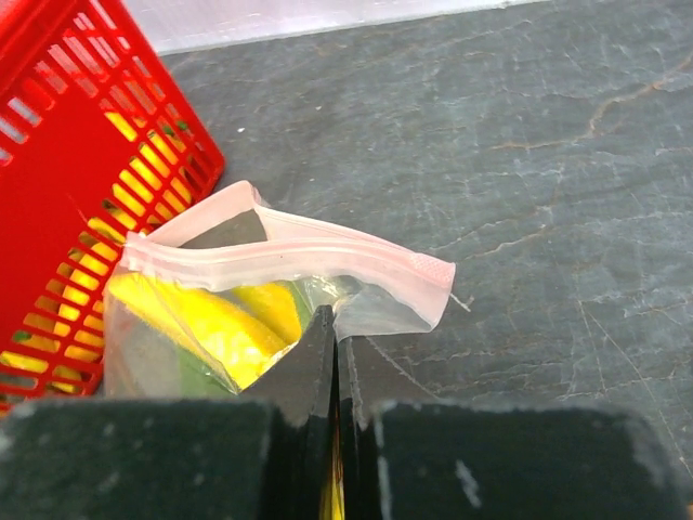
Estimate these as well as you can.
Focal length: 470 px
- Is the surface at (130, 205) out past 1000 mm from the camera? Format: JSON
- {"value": false}
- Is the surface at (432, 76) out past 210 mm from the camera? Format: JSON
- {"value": true}
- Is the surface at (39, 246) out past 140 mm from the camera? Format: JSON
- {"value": true}
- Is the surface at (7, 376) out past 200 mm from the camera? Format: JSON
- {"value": true}
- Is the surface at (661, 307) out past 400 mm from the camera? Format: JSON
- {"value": false}
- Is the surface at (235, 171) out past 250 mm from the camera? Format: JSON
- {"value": true}
